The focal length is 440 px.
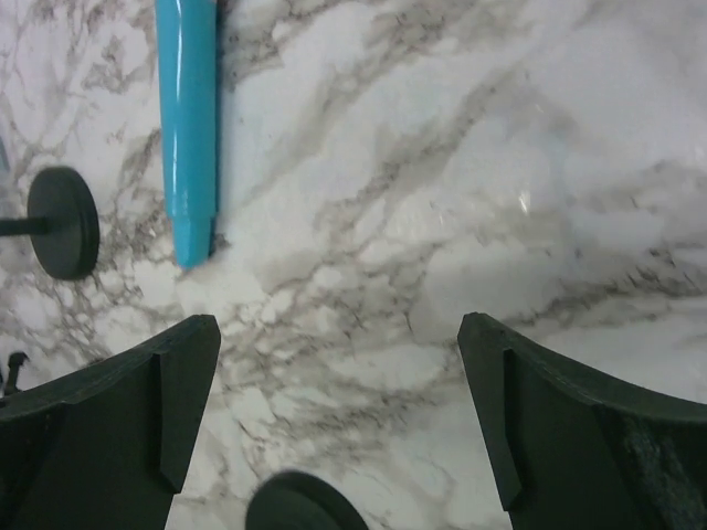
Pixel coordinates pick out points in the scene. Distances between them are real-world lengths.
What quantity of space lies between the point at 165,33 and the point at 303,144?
4.12 inches

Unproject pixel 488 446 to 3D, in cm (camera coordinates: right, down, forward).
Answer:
(3.7, 5.0, 12.1)

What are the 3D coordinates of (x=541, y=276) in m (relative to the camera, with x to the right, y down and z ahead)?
(0.083, 0.004, 0.193)

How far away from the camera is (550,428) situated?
81 millimetres

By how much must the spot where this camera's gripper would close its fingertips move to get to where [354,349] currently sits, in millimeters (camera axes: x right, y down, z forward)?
(5, 28, 105)

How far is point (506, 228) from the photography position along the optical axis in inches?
7.82

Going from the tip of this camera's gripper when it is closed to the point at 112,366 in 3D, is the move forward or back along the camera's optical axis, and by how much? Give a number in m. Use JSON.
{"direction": "back", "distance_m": 0.052}

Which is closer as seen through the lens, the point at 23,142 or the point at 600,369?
the point at 600,369

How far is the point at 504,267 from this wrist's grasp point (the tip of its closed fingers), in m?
0.094

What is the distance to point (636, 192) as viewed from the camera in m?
0.170

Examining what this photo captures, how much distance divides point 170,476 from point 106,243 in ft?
1.097

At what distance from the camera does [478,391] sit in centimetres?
12.9

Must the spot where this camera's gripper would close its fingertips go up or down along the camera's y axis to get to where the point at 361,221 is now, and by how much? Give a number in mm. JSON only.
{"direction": "up", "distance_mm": 45}

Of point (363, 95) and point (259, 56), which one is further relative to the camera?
point (259, 56)

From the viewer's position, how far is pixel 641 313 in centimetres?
17.4

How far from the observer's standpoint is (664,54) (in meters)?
0.159

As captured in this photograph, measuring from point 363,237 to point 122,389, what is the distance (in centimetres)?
16.6

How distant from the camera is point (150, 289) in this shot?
35.7cm

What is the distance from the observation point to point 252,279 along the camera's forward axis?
291 mm

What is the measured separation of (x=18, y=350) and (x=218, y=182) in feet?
1.407

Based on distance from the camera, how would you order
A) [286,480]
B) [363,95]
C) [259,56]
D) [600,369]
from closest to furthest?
[600,369] < [363,95] < [259,56] < [286,480]

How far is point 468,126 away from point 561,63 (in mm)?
44

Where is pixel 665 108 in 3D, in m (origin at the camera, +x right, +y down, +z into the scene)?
(0.116, -0.060, 0.161)

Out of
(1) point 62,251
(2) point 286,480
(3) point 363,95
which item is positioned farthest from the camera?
(1) point 62,251

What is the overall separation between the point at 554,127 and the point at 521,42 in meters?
0.039

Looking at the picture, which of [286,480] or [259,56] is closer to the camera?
[259,56]

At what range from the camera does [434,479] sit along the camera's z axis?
9.33 inches
